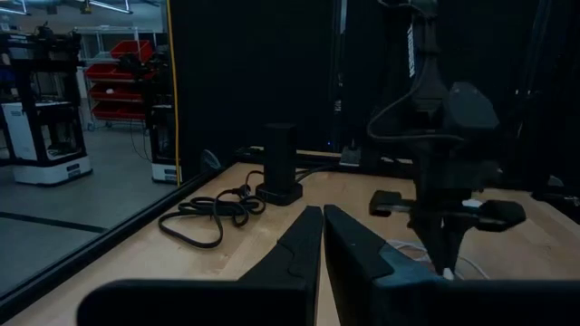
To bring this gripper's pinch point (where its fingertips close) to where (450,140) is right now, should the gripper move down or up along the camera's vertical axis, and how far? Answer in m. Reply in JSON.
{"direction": "up", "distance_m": 0.049}

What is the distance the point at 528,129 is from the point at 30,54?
10.607ft

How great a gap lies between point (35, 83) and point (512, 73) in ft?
11.192

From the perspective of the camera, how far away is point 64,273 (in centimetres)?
34.6

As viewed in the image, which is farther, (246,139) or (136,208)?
(136,208)

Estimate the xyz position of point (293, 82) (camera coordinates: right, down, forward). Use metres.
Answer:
(0.003, -0.345, 1.221)

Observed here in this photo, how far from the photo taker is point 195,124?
1482 mm

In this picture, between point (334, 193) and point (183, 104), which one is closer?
point (334, 193)

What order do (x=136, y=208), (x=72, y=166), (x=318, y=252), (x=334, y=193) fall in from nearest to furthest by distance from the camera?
(x=318, y=252), (x=334, y=193), (x=136, y=208), (x=72, y=166)

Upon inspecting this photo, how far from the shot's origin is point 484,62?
1093 millimetres

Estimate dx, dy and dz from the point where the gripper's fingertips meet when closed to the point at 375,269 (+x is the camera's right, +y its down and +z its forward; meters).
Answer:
(0.007, 0.002, -0.049)

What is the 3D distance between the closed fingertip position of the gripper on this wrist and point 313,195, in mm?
507

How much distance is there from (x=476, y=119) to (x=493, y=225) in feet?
0.497

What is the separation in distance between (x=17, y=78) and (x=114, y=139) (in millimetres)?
1983

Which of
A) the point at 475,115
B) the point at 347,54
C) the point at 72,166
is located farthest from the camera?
the point at 72,166

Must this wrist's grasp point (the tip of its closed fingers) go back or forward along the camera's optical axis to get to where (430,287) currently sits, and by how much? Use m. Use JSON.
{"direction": "back", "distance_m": 0.072}

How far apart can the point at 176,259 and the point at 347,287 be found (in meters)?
0.375

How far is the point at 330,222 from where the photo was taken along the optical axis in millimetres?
89

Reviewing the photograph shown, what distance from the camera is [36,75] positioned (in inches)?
99.63

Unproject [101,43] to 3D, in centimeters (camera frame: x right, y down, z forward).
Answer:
(-295.7, -188.3, 449.0)

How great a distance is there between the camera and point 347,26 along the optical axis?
1.100m

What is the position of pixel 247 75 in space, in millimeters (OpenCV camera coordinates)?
(-197, -399, 1297)

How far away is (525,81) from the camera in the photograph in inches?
43.12

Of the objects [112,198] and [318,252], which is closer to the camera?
[318,252]

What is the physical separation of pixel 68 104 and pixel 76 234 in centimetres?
151.2

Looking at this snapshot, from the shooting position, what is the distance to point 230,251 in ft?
1.366

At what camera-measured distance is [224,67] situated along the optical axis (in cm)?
133.6
